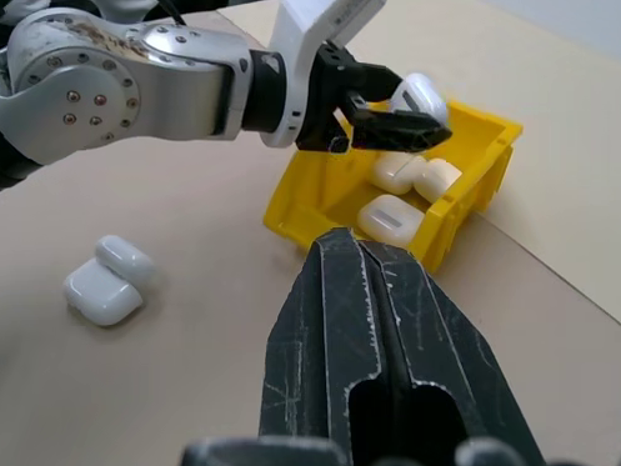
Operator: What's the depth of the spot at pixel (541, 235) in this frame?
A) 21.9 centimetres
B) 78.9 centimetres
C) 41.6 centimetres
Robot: C) 41.6 centimetres
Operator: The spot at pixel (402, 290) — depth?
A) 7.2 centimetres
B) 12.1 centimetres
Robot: A) 7.2 centimetres
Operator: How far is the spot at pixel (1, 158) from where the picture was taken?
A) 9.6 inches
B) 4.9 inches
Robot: A) 9.6 inches
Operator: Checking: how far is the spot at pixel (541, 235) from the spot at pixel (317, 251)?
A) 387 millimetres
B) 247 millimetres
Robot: A) 387 millimetres
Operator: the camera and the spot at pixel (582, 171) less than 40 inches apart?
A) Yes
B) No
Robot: A) Yes
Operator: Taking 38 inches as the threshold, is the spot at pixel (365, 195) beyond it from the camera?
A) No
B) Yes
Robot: A) No
